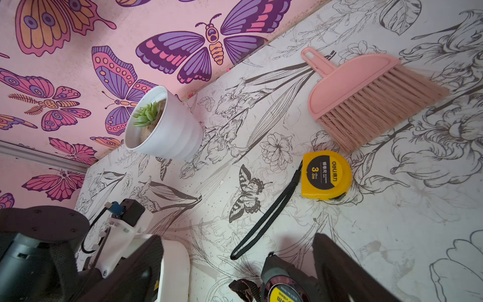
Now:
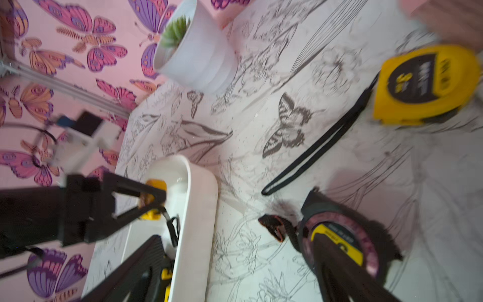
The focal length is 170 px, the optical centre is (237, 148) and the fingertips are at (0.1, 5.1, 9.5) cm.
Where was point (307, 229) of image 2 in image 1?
[267, 291]
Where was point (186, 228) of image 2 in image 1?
[162, 301]
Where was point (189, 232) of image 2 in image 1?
out of view
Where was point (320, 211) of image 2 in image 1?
[274, 276]
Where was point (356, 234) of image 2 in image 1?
[298, 293]
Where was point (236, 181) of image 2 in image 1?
[207, 246]
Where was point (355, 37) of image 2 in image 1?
[286, 128]
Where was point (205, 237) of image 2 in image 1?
out of view
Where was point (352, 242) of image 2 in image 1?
[297, 300]
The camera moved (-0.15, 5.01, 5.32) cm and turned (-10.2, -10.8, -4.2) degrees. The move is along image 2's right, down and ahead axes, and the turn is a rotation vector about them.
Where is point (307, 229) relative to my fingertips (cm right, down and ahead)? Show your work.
Same point in image 1: (267, 291)
Lens distortion: small, but non-square pixels can throw off triangulation
Depth ≈ 14.4 cm
Right of the camera ≈ 6.0 cm
Down from the camera ≈ 6.5 cm
From the fingertips = (right, down, depth) - fingertips = (6.0, 6.5, 14.4) - (0.1, 5.1, 9.5) = (5.9, 1.4, 4.9) cm
Between the fingers? no
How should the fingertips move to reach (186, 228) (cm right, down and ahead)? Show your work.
Same point in image 1: (162, 301)
Lens distortion: small, but non-square pixels can throw off triangulation
Depth ≈ 20.4 cm
Right of the camera ≈ -6.1 cm
Down from the camera ≈ 9.0 cm
From the fingertips = (right, down, depth) - fingertips = (-6.1, 9.0, 20.4) - (0.1, 5.1, 9.5) = (-6.2, 3.9, 10.9) cm
Between the fingers? no
